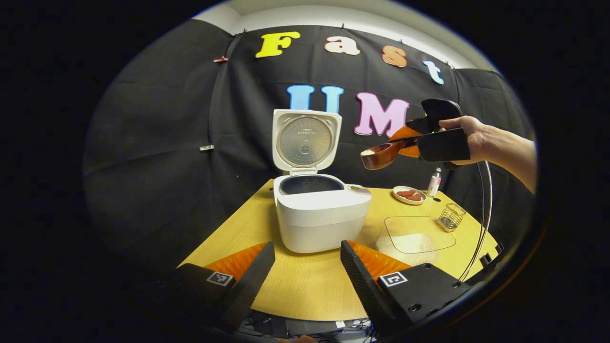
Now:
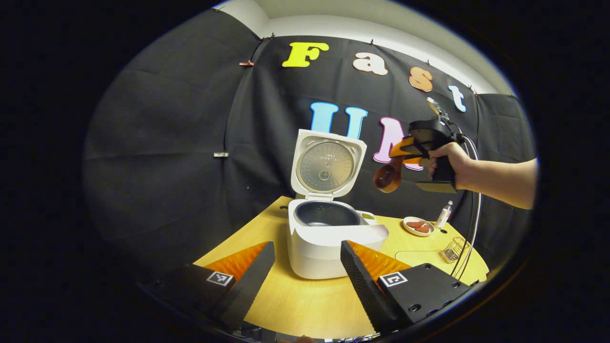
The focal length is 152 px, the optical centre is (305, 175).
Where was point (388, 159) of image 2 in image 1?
[369, 131]
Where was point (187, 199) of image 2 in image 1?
[181, 195]
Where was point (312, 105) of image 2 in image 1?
[289, 89]
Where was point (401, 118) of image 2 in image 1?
[377, 92]
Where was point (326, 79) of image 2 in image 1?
[299, 64]
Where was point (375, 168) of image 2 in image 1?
[358, 142]
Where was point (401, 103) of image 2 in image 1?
[376, 79]
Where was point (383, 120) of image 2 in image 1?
[359, 95]
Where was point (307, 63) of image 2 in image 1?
[279, 51]
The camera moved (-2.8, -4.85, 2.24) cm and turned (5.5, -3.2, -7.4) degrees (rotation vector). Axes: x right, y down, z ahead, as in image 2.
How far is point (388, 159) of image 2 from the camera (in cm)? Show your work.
Same point in image 1: (369, 131)
Lens distortion: too large to triangulate
Estimated depth: about 79.3 cm
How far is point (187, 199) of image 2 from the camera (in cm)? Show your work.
Same point in image 1: (181, 195)
Lens distortion: too large to triangulate
Estimated depth: about 63.5 cm
